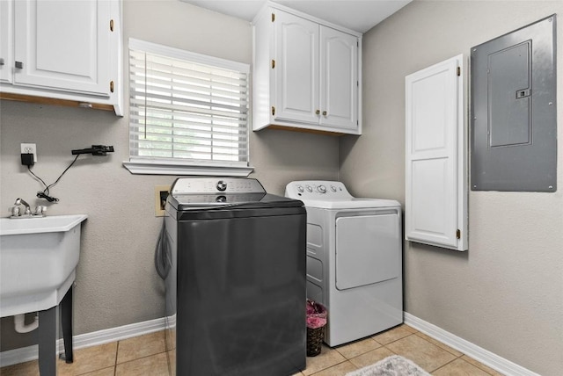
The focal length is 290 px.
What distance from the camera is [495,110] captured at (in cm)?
171

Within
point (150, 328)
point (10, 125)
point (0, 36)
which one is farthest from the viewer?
point (150, 328)

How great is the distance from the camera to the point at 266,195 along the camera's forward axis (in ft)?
6.64

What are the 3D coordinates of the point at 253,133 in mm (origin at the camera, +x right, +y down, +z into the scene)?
(-243, -483, 2518)

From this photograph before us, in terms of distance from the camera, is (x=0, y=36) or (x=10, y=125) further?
(x=10, y=125)

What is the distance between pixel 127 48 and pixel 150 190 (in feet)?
3.37

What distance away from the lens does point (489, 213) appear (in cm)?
175

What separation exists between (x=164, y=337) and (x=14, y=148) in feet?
5.14

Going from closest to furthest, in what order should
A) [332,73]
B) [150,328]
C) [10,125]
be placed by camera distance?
[10,125] → [150,328] → [332,73]

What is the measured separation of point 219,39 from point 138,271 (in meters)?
1.94

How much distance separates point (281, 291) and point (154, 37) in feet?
6.62

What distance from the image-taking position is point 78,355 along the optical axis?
1.85 metres

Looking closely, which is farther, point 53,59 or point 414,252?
point 414,252

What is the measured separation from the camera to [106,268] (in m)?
2.01

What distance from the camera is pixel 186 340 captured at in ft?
4.44

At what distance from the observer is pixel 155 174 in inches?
84.2

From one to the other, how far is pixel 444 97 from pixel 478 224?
33.6 inches

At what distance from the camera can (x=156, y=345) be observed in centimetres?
196

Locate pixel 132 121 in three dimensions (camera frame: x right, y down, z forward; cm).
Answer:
(-109, -48, 209)

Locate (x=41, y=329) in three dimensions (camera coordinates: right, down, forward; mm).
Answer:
(-1110, 654, 1327)

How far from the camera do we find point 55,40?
1.54 meters

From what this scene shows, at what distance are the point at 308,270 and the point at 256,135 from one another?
4.00 ft
